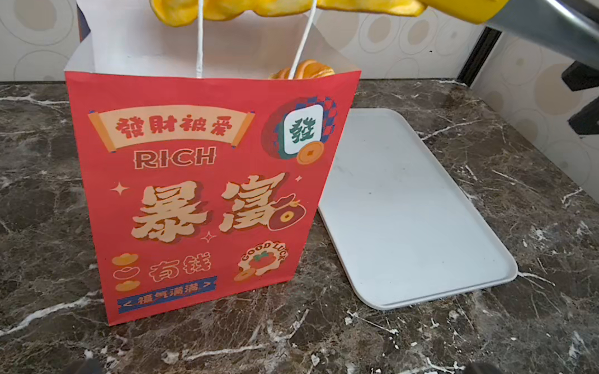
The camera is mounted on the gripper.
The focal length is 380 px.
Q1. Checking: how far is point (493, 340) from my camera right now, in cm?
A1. 48.7

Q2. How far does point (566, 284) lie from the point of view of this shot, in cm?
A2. 58.4

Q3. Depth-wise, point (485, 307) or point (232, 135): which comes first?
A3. point (232, 135)

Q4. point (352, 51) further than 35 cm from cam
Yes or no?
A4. Yes

